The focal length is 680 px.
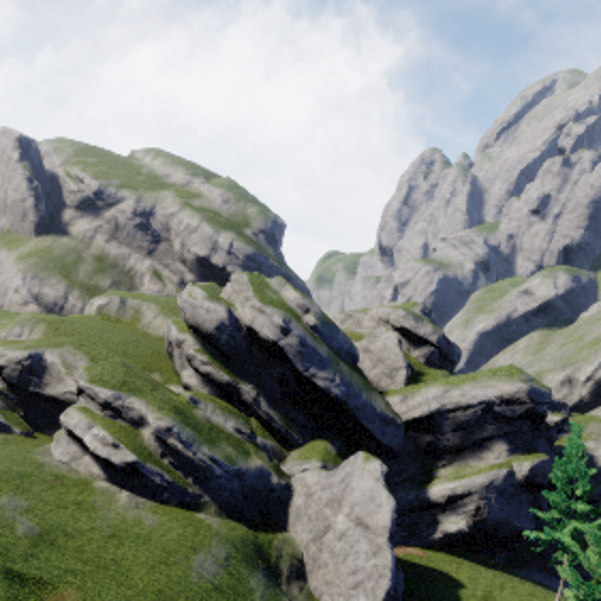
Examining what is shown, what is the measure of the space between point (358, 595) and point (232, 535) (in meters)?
7.60

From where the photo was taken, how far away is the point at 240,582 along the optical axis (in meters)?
37.9

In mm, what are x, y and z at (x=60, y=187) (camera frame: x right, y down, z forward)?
(-27798, -13312, 76780)

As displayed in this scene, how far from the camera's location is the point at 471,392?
168 ft

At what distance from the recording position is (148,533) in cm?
3764

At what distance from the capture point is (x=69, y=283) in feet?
226

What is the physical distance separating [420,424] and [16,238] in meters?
48.0

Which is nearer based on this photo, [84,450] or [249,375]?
[84,450]

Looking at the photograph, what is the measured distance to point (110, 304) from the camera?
6138 cm

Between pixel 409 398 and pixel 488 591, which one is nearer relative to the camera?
pixel 488 591

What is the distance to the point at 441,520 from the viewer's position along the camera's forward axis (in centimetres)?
4986

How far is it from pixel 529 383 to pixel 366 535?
17299 mm

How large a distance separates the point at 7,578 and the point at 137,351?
1033 inches

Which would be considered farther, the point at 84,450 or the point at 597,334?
the point at 597,334

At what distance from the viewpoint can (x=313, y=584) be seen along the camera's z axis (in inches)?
1684

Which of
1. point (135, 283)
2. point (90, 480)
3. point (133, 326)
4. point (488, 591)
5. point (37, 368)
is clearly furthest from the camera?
point (135, 283)

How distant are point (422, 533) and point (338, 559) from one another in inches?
379

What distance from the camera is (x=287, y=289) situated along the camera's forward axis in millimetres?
51856

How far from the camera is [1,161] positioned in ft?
251

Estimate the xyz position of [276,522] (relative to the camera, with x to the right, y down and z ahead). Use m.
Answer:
(-1.66, 13.67, 46.13)

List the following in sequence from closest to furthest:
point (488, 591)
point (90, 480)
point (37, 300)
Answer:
point (90, 480) → point (488, 591) → point (37, 300)

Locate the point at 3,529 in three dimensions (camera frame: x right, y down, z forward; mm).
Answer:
(-13532, 10058, 32383)

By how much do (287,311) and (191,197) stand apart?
110 ft
